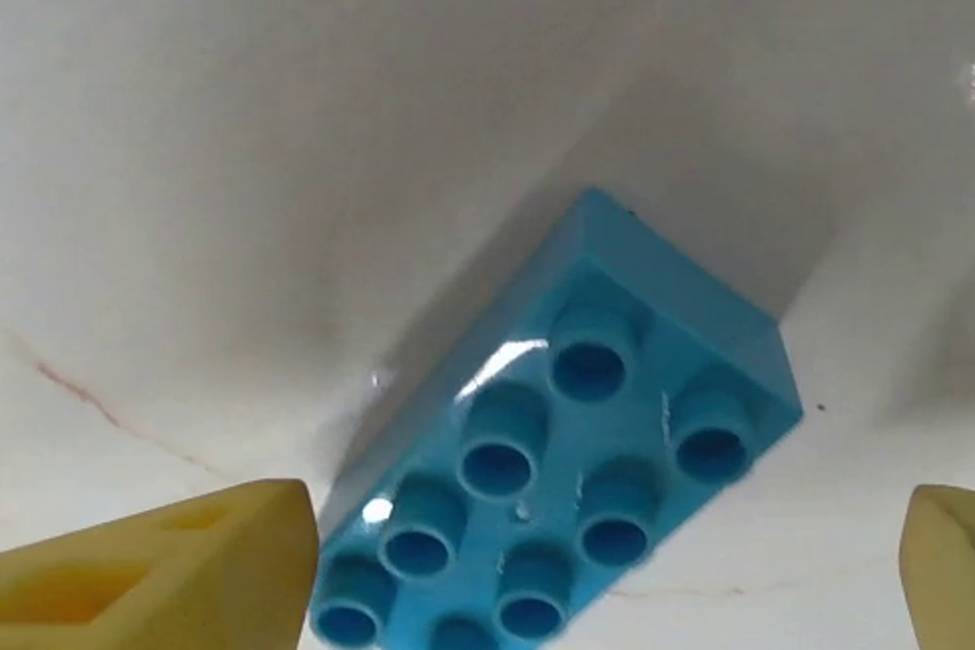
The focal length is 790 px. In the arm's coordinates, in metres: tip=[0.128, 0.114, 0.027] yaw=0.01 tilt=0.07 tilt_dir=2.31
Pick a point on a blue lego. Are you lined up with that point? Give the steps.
Blue lego: at (563, 493)
Where the gripper would land: (611, 523)
Offset right in the image: about -0.006 m
Offset up in the image: about 0.006 m
Image right, in the arm's axes = (cos(yaw), sin(yaw)) = (cos(0.01), sin(0.01)) = (1.000, 0.010)
Image up, in the arm's axes = (-sin(yaw), cos(yaw)) = (-0.010, 1.000)
Move = offset right * image right + offset up * image up = -0.006 * (1.000, 0.010) + 0.006 * (-0.010, 1.000) = (-0.006, 0.006) m
Target = tip + move = (0.128, 0.114) + (-0.006, 0.006) = (0.122, 0.120) m
Distance to move = sqrt((-0.006)^2 + 0.006^2) = 0.008 m
Lined up (within 0.02 m)? 0.008 < 0.02, so yes
